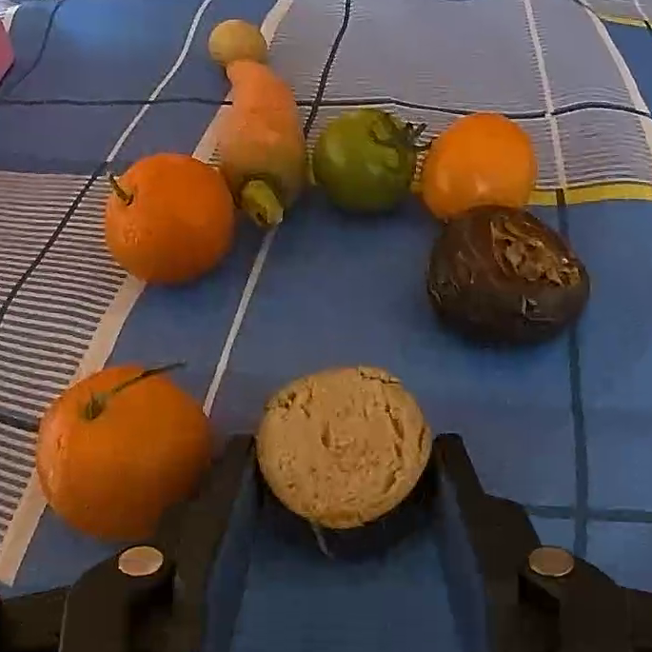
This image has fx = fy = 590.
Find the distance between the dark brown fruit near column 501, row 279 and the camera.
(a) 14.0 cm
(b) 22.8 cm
a
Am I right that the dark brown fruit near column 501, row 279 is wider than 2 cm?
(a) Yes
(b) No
a
